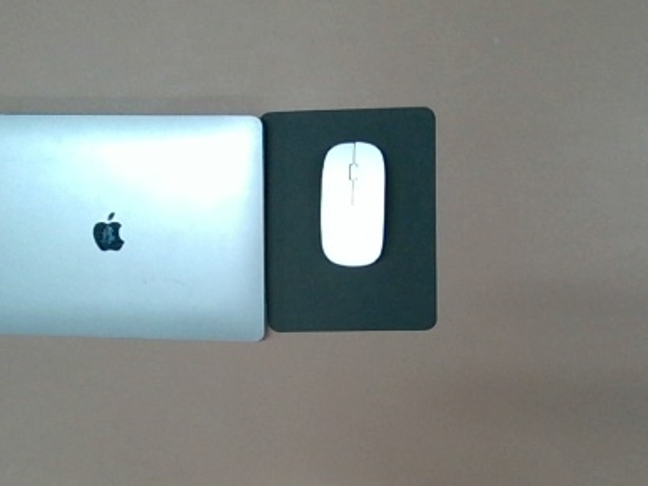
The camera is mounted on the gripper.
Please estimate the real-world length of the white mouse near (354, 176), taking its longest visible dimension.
4.5 in
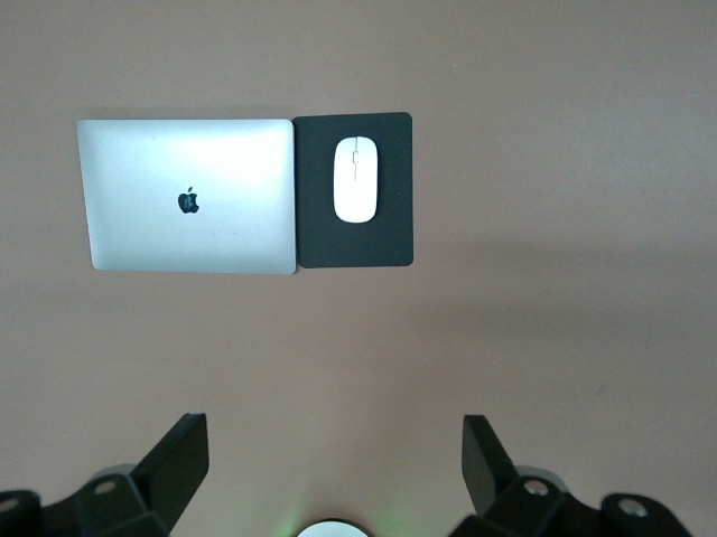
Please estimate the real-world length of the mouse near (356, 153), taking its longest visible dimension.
4.5 in
